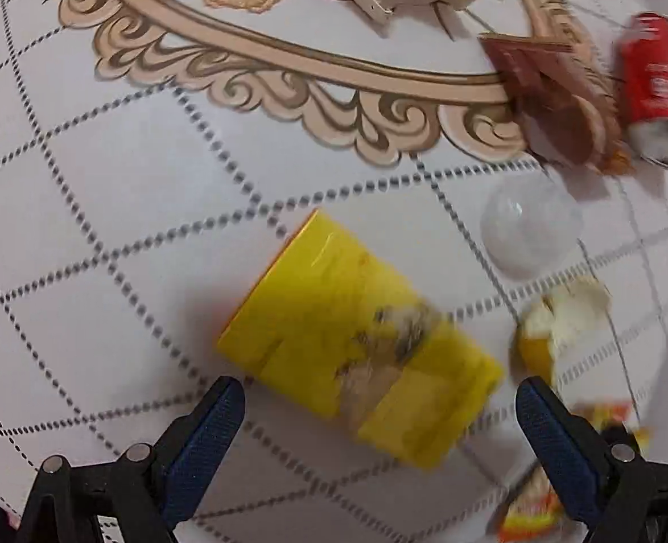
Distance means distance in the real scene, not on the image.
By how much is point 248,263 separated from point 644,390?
0.736ft

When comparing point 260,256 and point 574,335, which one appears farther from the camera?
point 574,335

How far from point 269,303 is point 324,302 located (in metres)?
0.015

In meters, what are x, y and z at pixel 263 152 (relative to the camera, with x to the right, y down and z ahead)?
(-0.021, -0.034, 0.094)

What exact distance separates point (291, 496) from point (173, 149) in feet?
0.380

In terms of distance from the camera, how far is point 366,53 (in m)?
0.097

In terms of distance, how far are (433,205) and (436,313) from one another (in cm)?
3.4

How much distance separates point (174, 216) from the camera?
0.091 meters

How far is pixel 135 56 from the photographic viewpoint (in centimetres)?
8.4

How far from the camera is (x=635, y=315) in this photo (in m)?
0.130

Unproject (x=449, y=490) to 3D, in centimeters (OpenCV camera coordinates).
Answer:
(4.3, 8.7, 11.3)

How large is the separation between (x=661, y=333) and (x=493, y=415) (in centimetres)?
13.9

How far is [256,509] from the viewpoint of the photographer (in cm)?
9.9

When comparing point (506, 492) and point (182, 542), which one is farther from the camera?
point (506, 492)

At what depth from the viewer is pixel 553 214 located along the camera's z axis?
0.114 metres

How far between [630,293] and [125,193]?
0.216 m

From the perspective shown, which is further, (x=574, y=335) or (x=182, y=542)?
(x=574, y=335)

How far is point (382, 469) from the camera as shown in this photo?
10.7 centimetres

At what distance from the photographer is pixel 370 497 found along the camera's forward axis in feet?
0.349

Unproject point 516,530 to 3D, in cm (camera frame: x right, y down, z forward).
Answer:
(8.4, 12.8, 11.7)

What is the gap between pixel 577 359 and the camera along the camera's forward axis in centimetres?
12.1
